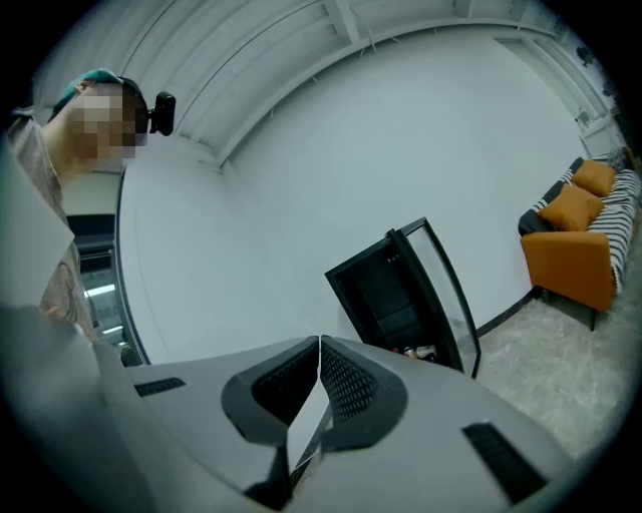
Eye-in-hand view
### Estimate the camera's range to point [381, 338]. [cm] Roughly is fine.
Approximately 85cm.

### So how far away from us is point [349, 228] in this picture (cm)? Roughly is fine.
Approximately 109cm.

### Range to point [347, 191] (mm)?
Approximately 1078mm.

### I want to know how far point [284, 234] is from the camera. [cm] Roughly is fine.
Approximately 123cm.

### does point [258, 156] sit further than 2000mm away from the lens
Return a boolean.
False

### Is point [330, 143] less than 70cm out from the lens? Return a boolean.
False

